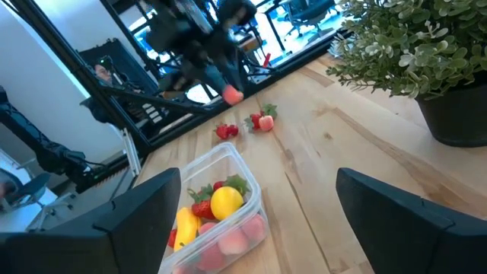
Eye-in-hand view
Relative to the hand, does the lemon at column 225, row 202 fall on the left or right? left
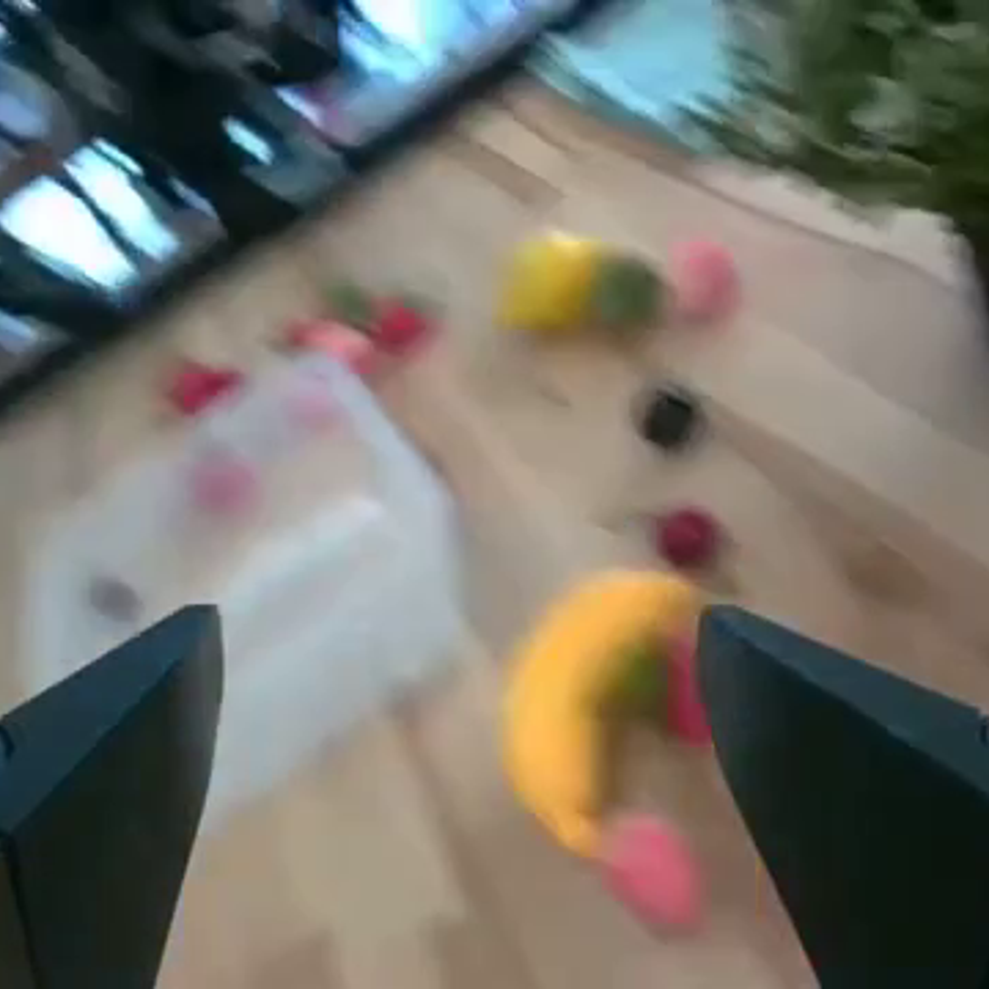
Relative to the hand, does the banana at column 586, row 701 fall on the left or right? right
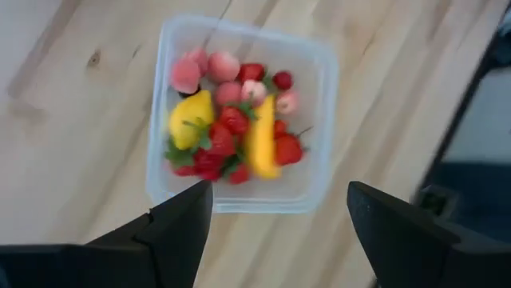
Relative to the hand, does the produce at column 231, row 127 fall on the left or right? left
